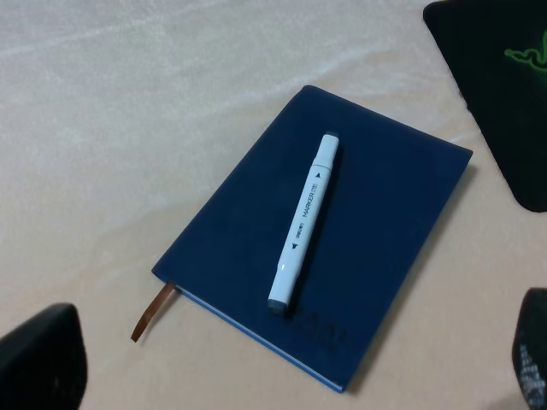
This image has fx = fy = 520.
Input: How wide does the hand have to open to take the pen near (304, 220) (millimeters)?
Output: 16
